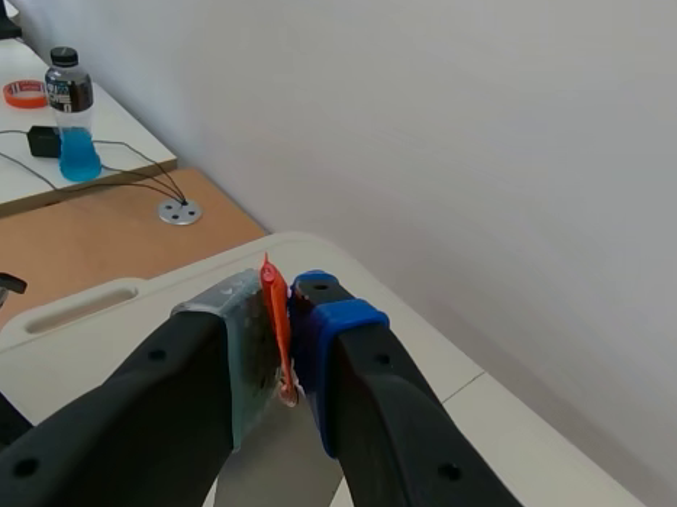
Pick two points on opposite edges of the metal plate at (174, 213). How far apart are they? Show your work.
Real size: about 7.4 cm
Opposite edges: (158, 210), (201, 214)
Apparent size = sqrt((201 - 158)^2 + (214 - 210)^2) = 43 px
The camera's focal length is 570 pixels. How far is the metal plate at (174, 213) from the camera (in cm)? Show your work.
Distance = focal length * real size / apparent size = 570 * 7.4 / 43 = 98.1 cm
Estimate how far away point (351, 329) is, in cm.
10.1
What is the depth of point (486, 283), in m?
0.67
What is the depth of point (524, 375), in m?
0.68
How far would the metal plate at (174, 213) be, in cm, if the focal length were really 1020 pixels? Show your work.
Distance = focal length * real size / apparent size = 1020 * 7.4 / 43 = 175.5 cm
